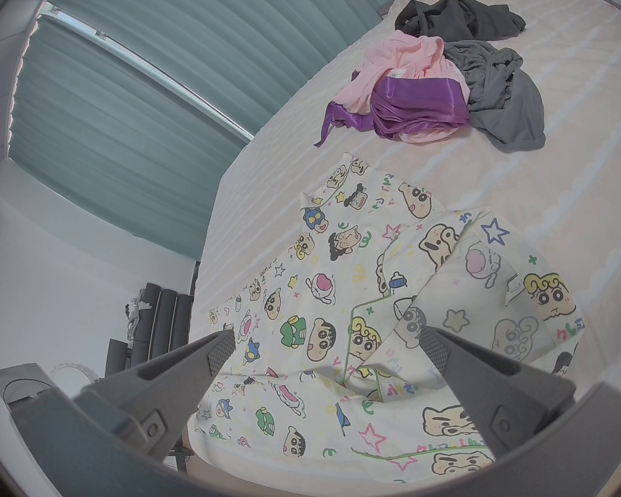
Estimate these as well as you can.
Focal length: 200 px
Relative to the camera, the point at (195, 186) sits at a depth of 1.66 m.
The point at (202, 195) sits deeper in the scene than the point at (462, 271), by 1.59 m.
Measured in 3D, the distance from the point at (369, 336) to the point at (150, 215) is 2.27 m.
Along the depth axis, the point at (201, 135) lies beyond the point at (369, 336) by 1.12 m.
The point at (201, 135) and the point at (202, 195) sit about 0.60 m from each other.
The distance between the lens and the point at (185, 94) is 1.00 m.
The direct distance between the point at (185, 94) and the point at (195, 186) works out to 0.84 m.
